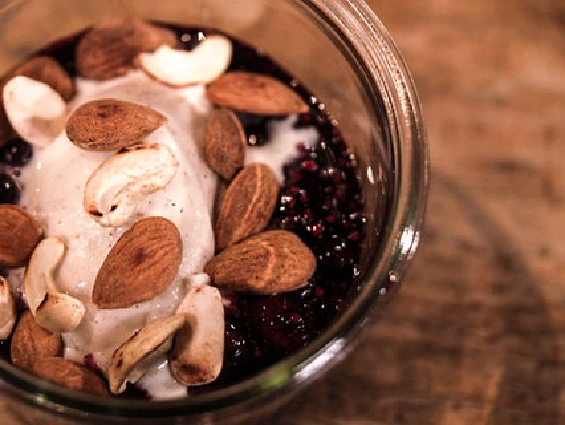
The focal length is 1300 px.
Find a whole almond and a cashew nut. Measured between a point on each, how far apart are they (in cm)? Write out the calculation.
Whole almond: pixel (264, 264), depth ≈ 27.1 cm
Cashew nut: pixel (199, 338), depth ≈ 26.5 cm
Gap across the image ≈ 2.0 cm
Depth gap = 27.1 - 26.5 = 0.6 cm
Distance = √(gap across the image² + depth gap²) = √(2.0² + 0.6²) = 2.1 cm
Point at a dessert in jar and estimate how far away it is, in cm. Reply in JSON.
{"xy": [150, 211], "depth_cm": 27.5}
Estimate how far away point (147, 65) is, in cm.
29.8
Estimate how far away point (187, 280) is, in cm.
27.3
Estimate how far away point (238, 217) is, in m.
0.277
